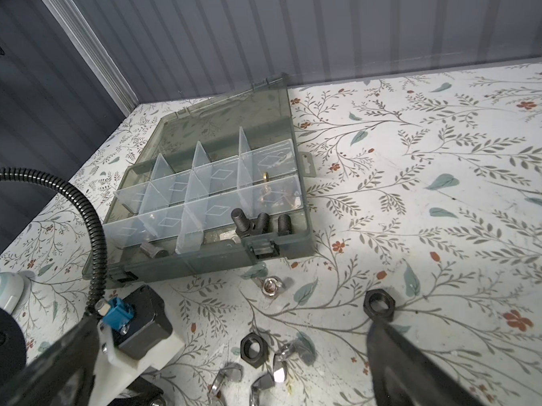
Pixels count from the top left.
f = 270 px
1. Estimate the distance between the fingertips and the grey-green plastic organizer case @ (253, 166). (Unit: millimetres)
278 millimetres
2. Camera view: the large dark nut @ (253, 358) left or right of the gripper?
right
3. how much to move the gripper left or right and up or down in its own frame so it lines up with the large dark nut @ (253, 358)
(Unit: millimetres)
right by 16 millimetres / down by 156 millimetres
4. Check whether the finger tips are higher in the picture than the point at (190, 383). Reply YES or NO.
YES
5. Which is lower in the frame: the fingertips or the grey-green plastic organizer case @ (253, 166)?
the fingertips
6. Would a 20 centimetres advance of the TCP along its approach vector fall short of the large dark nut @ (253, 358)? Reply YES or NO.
NO
